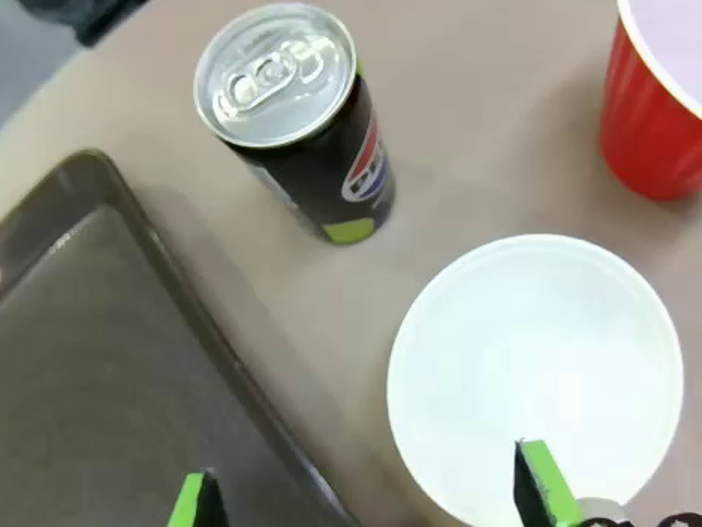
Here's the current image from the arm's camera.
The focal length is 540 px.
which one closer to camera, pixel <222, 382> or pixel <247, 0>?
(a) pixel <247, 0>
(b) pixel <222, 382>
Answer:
b
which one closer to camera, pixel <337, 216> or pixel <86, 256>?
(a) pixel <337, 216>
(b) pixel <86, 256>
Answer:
a
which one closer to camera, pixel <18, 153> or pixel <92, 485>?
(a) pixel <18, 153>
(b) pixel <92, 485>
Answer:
b
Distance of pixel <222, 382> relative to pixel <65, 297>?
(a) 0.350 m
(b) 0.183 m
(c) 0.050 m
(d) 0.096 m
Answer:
d
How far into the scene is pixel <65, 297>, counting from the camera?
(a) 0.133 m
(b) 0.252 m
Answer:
b
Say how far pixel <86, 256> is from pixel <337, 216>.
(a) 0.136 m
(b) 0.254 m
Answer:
a
